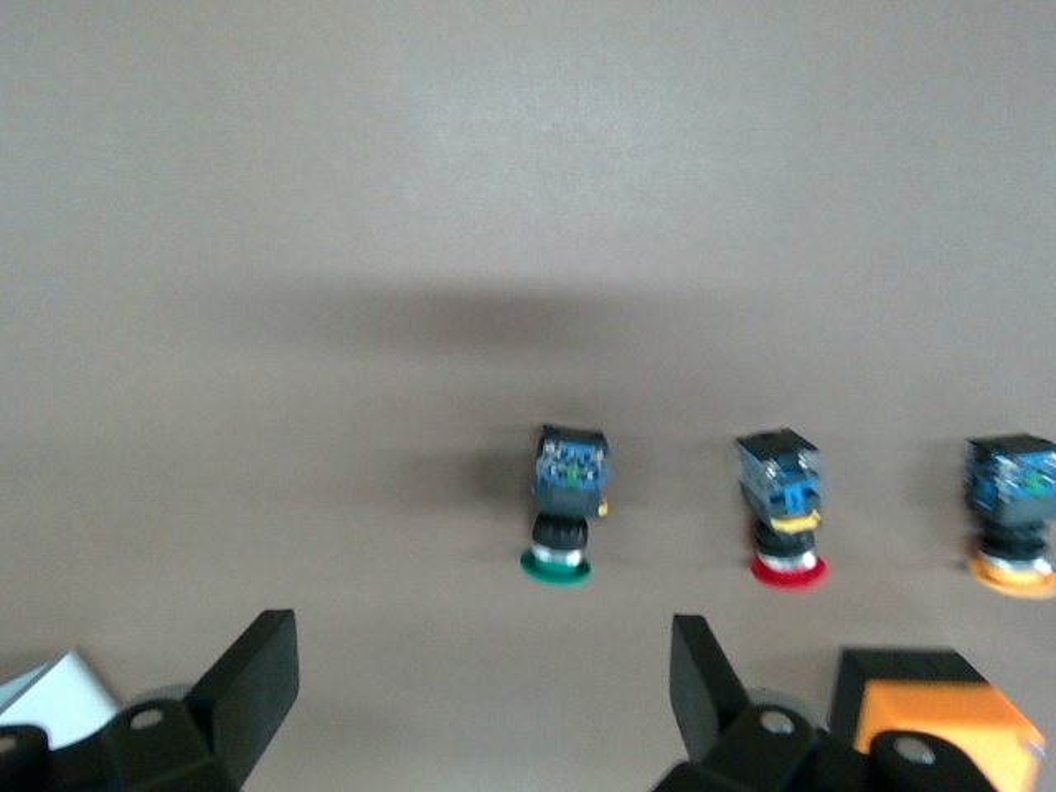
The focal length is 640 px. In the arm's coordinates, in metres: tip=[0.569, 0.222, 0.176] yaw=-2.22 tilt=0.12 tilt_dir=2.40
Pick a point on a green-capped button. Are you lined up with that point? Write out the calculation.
Green-capped button: pixel (565, 502)
Spot straight below the gripper: (511, 433)
Offset right in the image ≈ 0.027 m
Offset up in the image ≈ -0.029 m
Image right, in the arm's axes = (cos(yaw), sin(yaw)) = (cos(-2.22), sin(-2.22)) = (-0.605, -0.797)
Image up, in the arm's axes = (-sin(yaw), cos(yaw)) = (0.797, -0.605)
Move = offset right × image right + offset up × image up = 0.027 × (-0.605, -0.797) + (-0.029) × (0.797, -0.605) = (-0.039, -0.004) m
New position = tip + move = (0.569, 0.222) + (-0.039, -0.004) = (0.530, 0.218) m
Length of the move = √((-0.039)² + (-0.004)²) = 0.039 m
Lined up (within 0.02 m)? 0.039 ≥ 0.02, so no
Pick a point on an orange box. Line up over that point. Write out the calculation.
Orange box: pixel (926, 710)
Spot straight below the gripper: (511, 433)
Offset right in the image ≈ 0.217 m
Offset up in the image ≈ -0.142 m
Image right, in the arm's axes = (cos(yaw), sin(yaw)) = (cos(-2.22), sin(-2.22)) = (-0.605, -0.797)
Image up, in the arm's axes = (-sin(yaw), cos(yaw)) = (0.797, -0.605)
Move = offset right × image right + offset up × image up = 0.217 × (-0.605, -0.797) + (-0.142) × (0.797, -0.605) = (-0.244, -0.087) m
New position = tip + move = (0.569, 0.222) + (-0.244, -0.087) = (0.325, 0.135) m
Length of the move = √((-0.244)² + (-0.087)²) = 0.259 m
Lined up to begin with (within 0.02 m)? 0.259 ≥ 0.02, so no
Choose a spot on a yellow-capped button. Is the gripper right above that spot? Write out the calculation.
Yellow-capped button: pixel (1008, 525)
Spot straight below the gripper: (511, 433)
Offset right in the image ≈ 0.256 m
Offset up in the image ≈ -0.045 m
Image right, in the arm's axes = (cos(yaw), sin(yaw)) = (cos(-2.22), sin(-2.22)) = (-0.605, -0.797)
Image up, in the arm's axes = (-sin(yaw), cos(yaw)) = (0.797, -0.605)
Move = offset right × image right + offset up × image up = 0.256 × (-0.605, -0.797) + (-0.045) × (0.797, -0.605) = (-0.191, -0.177) m
New position = tip + move = (0.569, 0.222) + (-0.191, -0.177) = (0.378, 0.045) m
Length of the move = √((-0.191)² + (-0.177)²) = 0.260 m
Lined up (within 0.02 m)? 0.260 ≥ 0.02, so no
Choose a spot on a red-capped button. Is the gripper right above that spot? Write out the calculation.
Red-capped button: pixel (782, 509)
Spot straight below the gripper: (511, 433)
Offset right in the image ≈ 0.135 m
Offset up in the image ≈ -0.031 m
Image right, in the arm's axes = (cos(yaw), sin(yaw)) = (cos(-2.22), sin(-2.22)) = (-0.605, -0.797)
Image up, in the arm's axes = (-sin(yaw), cos(yaw)) = (0.797, -0.605)
Move = offset right × image right + offset up × image up = 0.135 × (-0.605, -0.797) + (-0.031) × (0.797, -0.605) = (-0.106, -0.089) m
New position = tip + move = (0.569, 0.222) + (-0.106, -0.089) = (0.463, 0.133) m
Length of the move = √((-0.106)² + (-0.089)²) = 0.138 m
Lined up (within 0.02 m)? 0.138 ≥ 0.02, so no
